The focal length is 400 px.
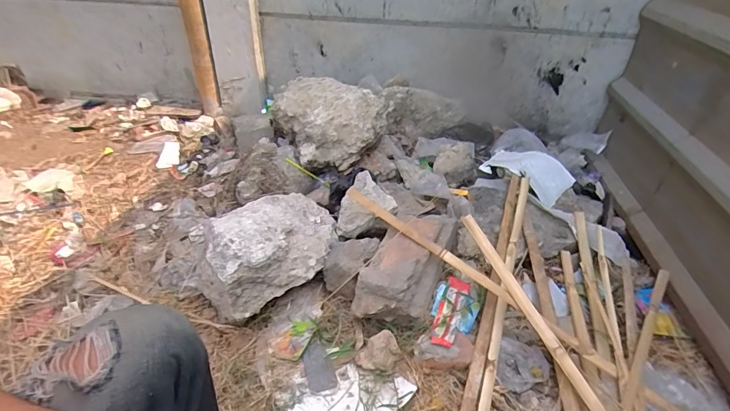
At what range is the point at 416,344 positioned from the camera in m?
0.861

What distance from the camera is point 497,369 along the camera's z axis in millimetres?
855

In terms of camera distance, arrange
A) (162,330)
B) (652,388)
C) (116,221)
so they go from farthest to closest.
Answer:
(116,221)
(652,388)
(162,330)

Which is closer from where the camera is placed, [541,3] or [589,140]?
[541,3]

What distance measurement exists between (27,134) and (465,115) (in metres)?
1.602

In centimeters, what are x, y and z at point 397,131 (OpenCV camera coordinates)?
(12.4, -28.4, 153.2)

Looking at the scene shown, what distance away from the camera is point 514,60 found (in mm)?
1419

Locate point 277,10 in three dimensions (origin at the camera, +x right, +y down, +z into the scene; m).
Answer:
(-0.302, -0.672, 1.380)

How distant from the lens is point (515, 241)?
1068 millimetres

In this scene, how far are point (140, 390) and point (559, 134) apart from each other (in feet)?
5.161

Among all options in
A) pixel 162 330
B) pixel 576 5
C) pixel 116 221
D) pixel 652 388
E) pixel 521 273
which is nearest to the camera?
pixel 162 330

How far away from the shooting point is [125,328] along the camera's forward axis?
36.7cm

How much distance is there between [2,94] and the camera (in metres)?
1.563

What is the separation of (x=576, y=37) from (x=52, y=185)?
1722mm

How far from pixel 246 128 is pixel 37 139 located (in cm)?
74.3

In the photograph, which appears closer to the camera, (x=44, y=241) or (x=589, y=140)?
(x=44, y=241)

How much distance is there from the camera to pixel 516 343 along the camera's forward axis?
0.904 metres

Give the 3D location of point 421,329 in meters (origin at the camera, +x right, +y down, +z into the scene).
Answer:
(0.130, 0.286, 0.920)

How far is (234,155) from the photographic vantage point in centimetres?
142.3

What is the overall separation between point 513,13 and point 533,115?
0.378 m

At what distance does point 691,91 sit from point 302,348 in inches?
45.76

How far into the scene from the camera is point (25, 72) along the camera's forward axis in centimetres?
156.8

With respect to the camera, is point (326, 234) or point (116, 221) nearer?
point (326, 234)
